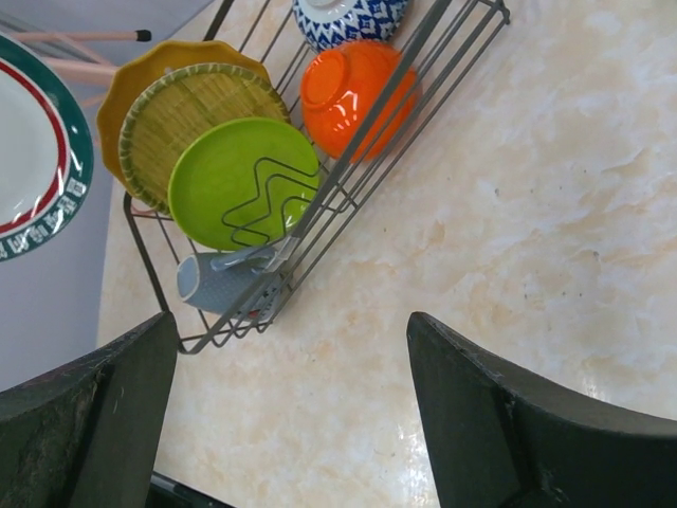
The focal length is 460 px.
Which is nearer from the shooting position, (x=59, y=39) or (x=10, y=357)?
(x=59, y=39)

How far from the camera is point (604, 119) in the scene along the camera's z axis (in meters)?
0.322

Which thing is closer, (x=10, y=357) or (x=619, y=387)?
(x=619, y=387)

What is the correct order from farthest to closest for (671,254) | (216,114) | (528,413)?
(216,114) > (671,254) > (528,413)

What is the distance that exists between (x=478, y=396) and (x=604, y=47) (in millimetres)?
330

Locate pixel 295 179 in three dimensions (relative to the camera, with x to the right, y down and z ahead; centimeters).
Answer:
(-4.3, -7.3, 44.9)

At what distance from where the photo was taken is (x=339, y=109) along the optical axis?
38.2cm

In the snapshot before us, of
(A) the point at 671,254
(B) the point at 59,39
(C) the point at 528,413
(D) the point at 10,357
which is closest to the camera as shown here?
(C) the point at 528,413

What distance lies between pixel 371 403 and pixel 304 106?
0.888 ft

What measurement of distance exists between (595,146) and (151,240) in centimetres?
61.3

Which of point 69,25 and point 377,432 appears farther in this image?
point 69,25

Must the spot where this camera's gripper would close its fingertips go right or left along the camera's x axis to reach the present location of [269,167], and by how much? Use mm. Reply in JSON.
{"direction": "left", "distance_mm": 51}

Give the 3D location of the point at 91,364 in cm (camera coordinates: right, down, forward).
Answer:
(-5.2, 2.3, 9.3)

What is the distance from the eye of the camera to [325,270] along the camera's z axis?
18.26 inches

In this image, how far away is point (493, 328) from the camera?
1.141 feet

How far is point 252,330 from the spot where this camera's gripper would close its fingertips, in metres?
0.389

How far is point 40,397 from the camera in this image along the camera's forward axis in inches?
2.96

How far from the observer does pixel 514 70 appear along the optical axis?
368 millimetres

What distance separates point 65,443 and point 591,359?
0.314 metres

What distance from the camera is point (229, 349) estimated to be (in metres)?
0.543

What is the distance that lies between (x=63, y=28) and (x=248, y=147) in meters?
0.654

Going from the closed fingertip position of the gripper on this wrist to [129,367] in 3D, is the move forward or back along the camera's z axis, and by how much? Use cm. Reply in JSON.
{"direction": "back", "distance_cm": 4.7}

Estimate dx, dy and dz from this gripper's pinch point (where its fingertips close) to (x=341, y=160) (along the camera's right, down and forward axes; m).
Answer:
(0.016, -0.088, 0.181)

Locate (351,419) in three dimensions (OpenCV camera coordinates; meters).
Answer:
(0.011, 0.150, 0.416)

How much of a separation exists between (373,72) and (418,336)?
11.49 inches

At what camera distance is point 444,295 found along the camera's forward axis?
0.376 meters

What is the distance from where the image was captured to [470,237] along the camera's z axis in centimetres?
37.0
